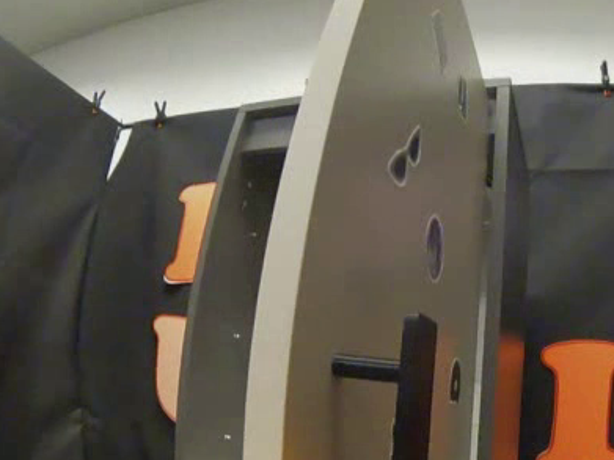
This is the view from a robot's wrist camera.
(1) i need the depth for the door handle at 410,449
Give it in centimetres.
Solution: 15.9 cm
(2) how far between the door handle at 410,449 and the point at 264,404
Give it in centimetres.
Solution: 5.4 cm
(3) Estimate the camera's range to the point at 570,184. Give it in centimetres.
Solution: 90.2 cm
(4) How far back from the lens is the point at 363,35? Give it in centimetres.
Solution: 23.2 cm
(5) Please determine how far apart the point at 600,83 and the point at 570,184 are. Give it in centimetres.
Solution: 31.5 cm
(6) I'm checking: the point at 600,83 further than 70 cm from the camera? True or false?
Solution: true
(7) Measure the straight-line distance from the point at 504,129 to the point at 489,11. Give it in centimetres.
Solution: 167.0 cm
(8) The point at 264,404 or the point at 383,132: which one is farther away from the camera?
Solution: the point at 383,132
